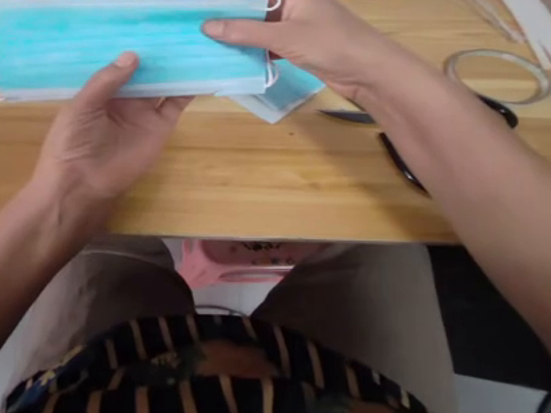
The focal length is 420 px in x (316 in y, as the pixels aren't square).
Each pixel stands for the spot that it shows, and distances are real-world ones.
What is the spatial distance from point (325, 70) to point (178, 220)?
17.5 cm

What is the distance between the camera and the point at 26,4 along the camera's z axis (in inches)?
7.69

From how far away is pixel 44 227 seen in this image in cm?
23.8

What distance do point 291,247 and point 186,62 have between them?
0.60 metres

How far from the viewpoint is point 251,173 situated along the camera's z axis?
0.33 meters

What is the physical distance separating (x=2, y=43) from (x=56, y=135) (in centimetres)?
8.4

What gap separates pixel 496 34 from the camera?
0.42 meters

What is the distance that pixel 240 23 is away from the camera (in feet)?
0.72

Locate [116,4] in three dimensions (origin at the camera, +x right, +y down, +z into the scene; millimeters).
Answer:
(-91, -154, 207)

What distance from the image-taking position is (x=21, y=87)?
8.69 inches

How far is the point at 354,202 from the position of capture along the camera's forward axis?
0.34 meters

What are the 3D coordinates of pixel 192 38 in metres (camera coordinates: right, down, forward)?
(-0.048, -0.134, 0.234)

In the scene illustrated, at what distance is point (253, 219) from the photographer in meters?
0.33

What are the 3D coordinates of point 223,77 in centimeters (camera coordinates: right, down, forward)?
(-3.0, -10.7, 25.5)

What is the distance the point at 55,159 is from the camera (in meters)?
0.23

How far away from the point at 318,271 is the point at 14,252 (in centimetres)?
41.3
